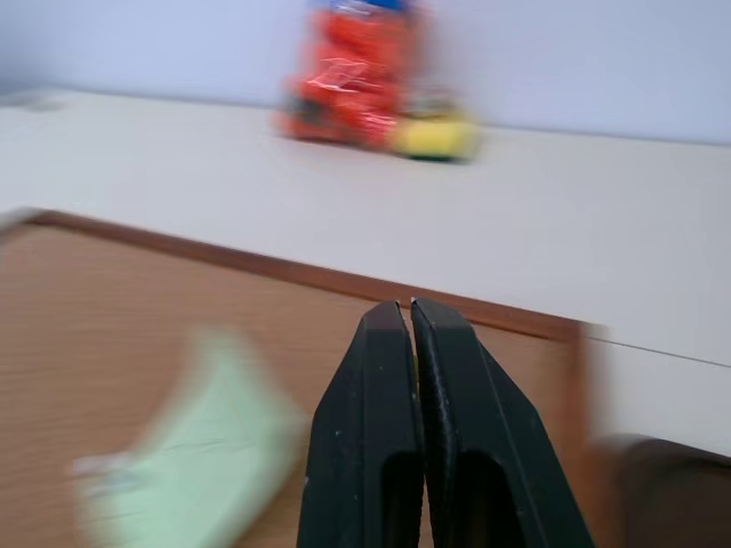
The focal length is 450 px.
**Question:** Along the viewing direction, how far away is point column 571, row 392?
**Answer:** approx. 17.7 cm

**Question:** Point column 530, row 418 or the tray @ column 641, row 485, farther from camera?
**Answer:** the tray @ column 641, row 485

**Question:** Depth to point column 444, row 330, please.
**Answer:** approx. 7.8 cm

